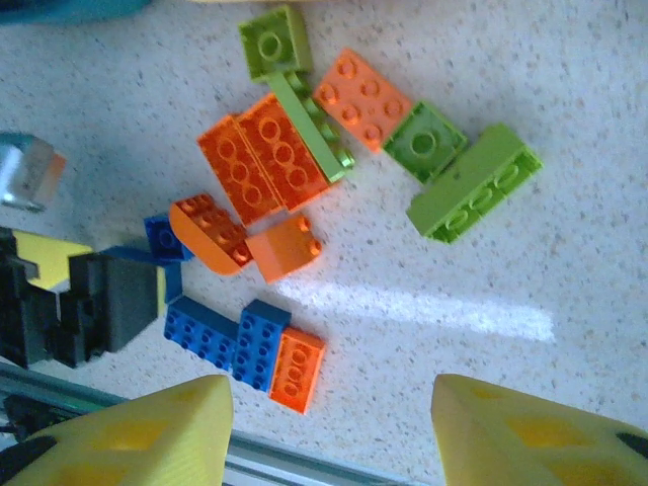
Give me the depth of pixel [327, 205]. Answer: The camera is 255 mm from pixel [327, 205].
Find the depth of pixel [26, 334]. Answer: It's 215 mm away.
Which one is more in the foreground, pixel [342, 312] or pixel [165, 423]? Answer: The closer one is pixel [165, 423].
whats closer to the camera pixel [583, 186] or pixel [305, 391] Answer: Should be pixel [583, 186].
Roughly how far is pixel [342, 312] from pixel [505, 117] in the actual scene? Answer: ~156 mm
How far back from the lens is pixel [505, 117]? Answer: It's about 205 mm away.
